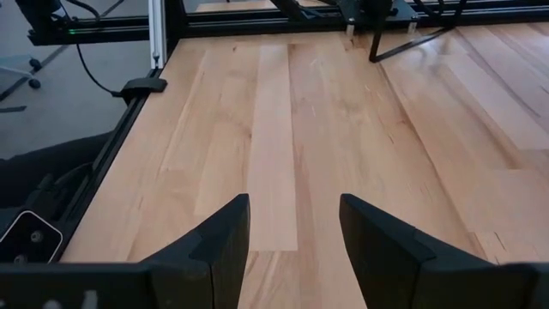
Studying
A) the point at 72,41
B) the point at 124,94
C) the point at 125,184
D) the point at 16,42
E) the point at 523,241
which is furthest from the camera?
the point at 16,42

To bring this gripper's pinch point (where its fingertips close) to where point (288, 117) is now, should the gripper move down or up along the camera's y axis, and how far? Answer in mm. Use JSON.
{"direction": "up", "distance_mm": 66}

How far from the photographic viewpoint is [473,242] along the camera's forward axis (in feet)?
0.707

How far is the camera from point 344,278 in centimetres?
20.2

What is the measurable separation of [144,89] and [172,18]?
7.17 inches

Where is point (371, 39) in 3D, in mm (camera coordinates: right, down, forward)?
(166, -199, 468)

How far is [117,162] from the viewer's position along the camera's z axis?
11.63 inches

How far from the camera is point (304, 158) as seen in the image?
0.942 feet

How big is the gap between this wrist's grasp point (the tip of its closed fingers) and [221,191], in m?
0.165

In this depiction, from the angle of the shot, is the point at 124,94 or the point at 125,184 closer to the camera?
the point at 125,184

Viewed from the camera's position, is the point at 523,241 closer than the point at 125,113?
Yes

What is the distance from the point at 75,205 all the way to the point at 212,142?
0.466ft

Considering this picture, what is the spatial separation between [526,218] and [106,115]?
2164 millimetres

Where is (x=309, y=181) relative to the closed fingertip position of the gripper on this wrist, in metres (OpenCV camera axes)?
(0.024, 0.005, 0.156)

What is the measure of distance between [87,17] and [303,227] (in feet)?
2.007

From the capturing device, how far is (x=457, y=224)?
227 millimetres

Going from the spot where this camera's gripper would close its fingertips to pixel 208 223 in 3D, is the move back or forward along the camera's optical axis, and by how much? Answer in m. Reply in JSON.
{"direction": "back", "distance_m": 0.032}

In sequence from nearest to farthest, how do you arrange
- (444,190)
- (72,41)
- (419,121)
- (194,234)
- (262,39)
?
(194,234), (444,190), (419,121), (262,39), (72,41)

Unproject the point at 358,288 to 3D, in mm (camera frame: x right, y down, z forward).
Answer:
(61, 94, 196)

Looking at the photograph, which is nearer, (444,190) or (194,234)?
(194,234)

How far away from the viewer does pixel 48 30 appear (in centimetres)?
51.9

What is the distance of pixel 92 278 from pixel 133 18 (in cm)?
62.0

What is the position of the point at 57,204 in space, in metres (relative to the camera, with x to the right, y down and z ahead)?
(-0.184, 0.041, 0.237)

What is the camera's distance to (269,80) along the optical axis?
39.5cm

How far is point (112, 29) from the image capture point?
0.521 metres

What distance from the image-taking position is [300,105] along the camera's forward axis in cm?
35.0

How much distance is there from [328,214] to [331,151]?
0.077 meters
